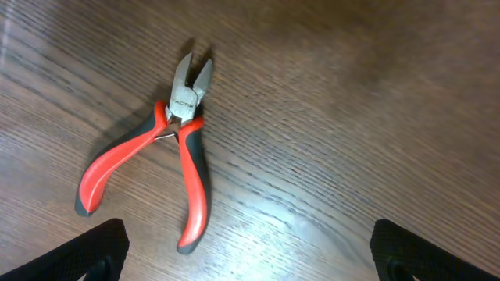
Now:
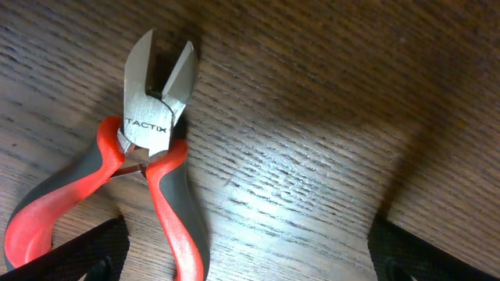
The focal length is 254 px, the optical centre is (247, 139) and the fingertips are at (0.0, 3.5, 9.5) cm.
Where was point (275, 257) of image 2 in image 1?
[258, 213]
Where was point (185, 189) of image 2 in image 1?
[199, 148]
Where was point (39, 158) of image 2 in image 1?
[110, 129]
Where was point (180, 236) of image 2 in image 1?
[194, 181]
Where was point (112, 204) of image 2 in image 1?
[149, 164]
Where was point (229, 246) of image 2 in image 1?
[225, 202]
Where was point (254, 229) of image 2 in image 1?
[242, 187]
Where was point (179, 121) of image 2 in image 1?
[200, 103]
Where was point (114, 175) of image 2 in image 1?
[158, 136]
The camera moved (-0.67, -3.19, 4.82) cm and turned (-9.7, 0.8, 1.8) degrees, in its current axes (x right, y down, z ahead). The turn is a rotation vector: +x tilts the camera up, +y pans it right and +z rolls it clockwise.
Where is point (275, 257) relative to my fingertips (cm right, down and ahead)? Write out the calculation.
Match in image 1: (258, 213)
Lens distortion: small
With the camera's turn undone = (258, 213) rotated by (9.7, -0.8, -1.8) degrees = (256, 168)
Shift in y = 168 - 257 = -89 px
Pixels from centre = 168 - 139 = 29 px
Depth = (focal length * move down - pixels from centre * move ahead) / shift = (254 * (-3.19) - 29 * 4.82) / (-89) = (-810.26 - 139.78) / (-89) = -950.04 / (-89) = 10.7 cm
Right of the camera = (x - centre x) * depth / focal length = (275 - 247) * 10.7 / 254 = 1.2 cm
Down from the camera = (y - centre y) * depth / focal length = (257 - 139) * 10.7 / 254 = 5.0 cm
From the fingertips = (right, down, depth) - fingertips = (1.2, 5.0, 10.7) - (0.0, 3.5, 9.5) = (1.2, 1.5, 1.2) cm
Between the fingers? no
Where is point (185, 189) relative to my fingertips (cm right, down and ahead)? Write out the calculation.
Match in image 1: (199, 148)
Lens distortion: small
With the camera's turn undone = (199, 148) rotated by (9.7, -0.8, -1.8) degrees = (195, 106)
Shift in y = 106 - 189 = -83 px
Pixels from centre = 106 - 139 = -33 px
Depth = (focal length * move down - pixels from centre * move ahead) / shift = (254 * (-3.19) - (-33) * 4.82) / (-83) = (-810.26 - (-159.06)) / (-83) = -651.2 / (-83) = 7.8 cm
Right of the camera = (x - centre x) * depth / focal length = (185 - 247) * 7.8 / 254 = -1.9 cm
Down from the camera = (y - centre y) * depth / focal length = (189 - 139) * 7.8 / 254 = 1.5 cm
From the fingertips = (right, down, depth) - fingertips = (-1.9, 1.5, 7.8) - (0.0, 3.5, 9.5) = (-1.9, -2.0, -1.7) cm
Between the fingers? no
